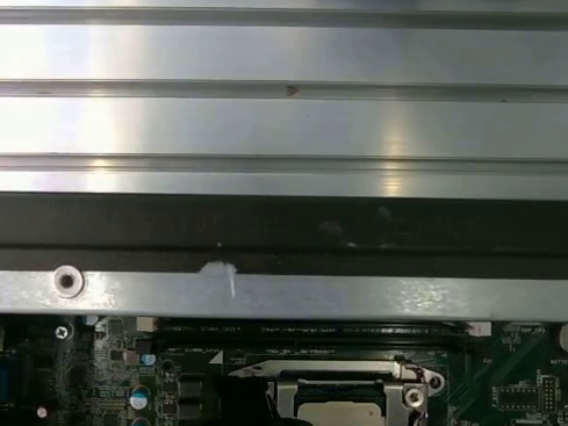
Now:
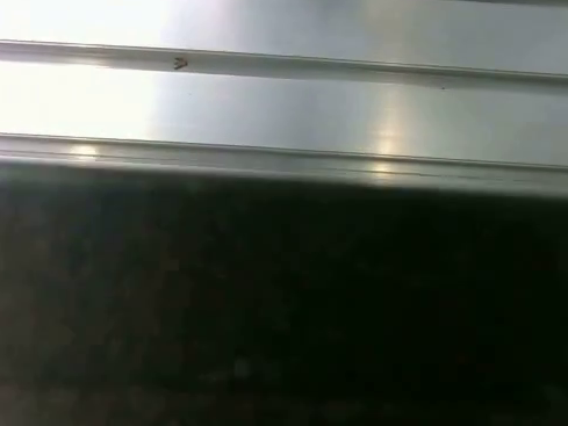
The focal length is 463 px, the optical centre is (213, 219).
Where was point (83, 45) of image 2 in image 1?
[215, 80]
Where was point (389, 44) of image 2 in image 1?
[459, 69]
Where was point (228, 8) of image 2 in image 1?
[328, 45]
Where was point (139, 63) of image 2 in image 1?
[259, 92]
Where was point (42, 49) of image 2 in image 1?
[181, 84]
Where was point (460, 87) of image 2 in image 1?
[517, 100]
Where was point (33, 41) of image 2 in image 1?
[175, 78]
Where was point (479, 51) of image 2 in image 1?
[532, 71]
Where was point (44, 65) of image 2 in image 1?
[183, 97]
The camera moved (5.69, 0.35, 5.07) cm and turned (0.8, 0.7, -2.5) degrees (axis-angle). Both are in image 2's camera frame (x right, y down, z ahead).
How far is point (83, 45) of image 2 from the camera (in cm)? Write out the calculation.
In image 1: (215, 80)
Lens distortion: small
With the camera's turn undone = (215, 80) rotated by (-0.8, -0.7, 2.5) degrees = (215, 87)
Shift in x = 215 - 83 = 132 px
Pixels from centre = 215 - 213 = 2 px
Depth = (focal length × move right - pixels from centre × move ahead) / shift = (463 × 5.69 - 2 × 5.07) / 132 = (2634.47 - 10.14) / 132 = 2624.33 / 132 = 19.9 cm
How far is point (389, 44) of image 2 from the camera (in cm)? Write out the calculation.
In image 1: (459, 69)
Lens distortion: small
With the camera's turn undone = (459, 69) rotated by (-0.8, -0.7, 2.5) degrees = (457, 88)
Shift in x = 457 - 389 = 68 px
Pixels from centre = 457 - 213 = 244 px
Depth = (focal length × move right - pixels from centre × move ahead) / shift = (463 × 5.69 - 244 × 5.07) / 68 = (2634.47 - 1237.08) / 68 = 1397.39 / 68 = 20.5 cm
